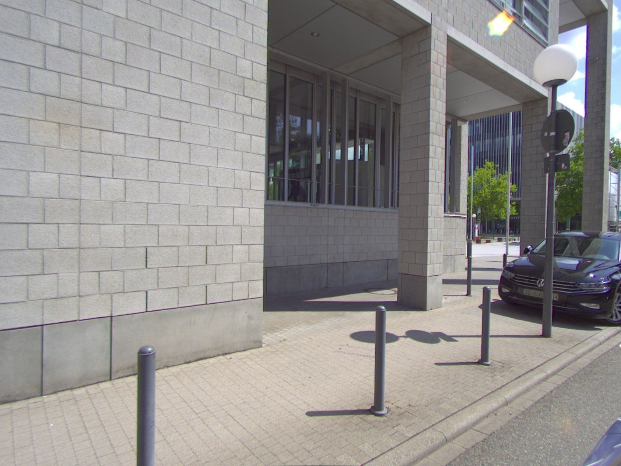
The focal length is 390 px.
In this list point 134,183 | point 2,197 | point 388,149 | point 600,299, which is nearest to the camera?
point 2,197

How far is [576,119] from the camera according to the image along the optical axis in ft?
16.6

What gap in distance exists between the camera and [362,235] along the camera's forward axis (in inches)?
367

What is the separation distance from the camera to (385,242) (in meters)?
9.87

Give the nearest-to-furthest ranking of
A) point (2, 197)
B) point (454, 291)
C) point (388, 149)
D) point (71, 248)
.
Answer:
point (2, 197) < point (71, 248) < point (454, 291) < point (388, 149)

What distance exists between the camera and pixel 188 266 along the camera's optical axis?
3949 mm

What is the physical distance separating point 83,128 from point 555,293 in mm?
6721

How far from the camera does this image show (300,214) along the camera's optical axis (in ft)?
26.5

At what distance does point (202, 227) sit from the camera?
4.05 metres

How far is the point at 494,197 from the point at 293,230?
49.0 m

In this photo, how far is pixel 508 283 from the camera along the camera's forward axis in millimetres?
6827

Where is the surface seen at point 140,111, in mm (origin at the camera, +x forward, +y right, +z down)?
(3624, -1579, -1090)

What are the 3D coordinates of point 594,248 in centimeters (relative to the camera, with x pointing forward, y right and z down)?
(856, 643, 35)

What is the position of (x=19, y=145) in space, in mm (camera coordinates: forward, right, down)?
(3067, -2272, -660)

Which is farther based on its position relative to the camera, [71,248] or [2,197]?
[71,248]

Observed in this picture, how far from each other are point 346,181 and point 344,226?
3.33 feet

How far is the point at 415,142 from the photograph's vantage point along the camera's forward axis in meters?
6.81

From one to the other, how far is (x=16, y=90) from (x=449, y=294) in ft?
25.0

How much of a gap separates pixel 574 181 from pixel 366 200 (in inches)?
1569

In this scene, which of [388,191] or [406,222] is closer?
[406,222]

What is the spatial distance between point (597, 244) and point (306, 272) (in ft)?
21.8

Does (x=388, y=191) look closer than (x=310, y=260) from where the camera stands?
No

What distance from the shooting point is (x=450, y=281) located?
32.5 feet
